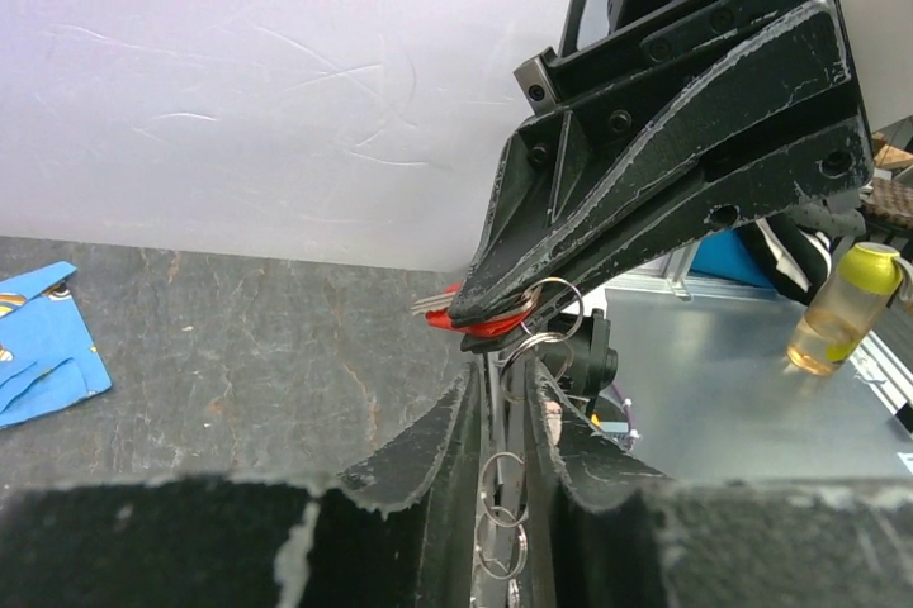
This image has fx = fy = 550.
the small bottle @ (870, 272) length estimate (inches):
7.1
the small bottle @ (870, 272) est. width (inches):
3.0
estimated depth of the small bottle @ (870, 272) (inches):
24.3
